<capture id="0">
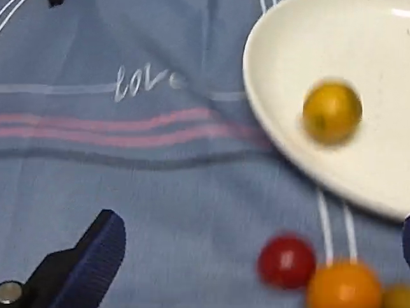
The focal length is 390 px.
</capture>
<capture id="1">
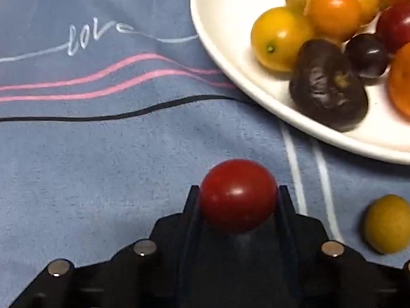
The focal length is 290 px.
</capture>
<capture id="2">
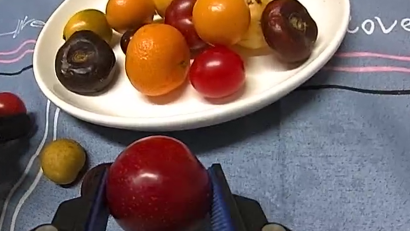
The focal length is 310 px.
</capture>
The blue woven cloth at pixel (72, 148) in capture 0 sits 25 centimeters from the camera.
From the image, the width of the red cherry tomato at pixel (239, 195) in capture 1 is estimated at 3 centimeters.
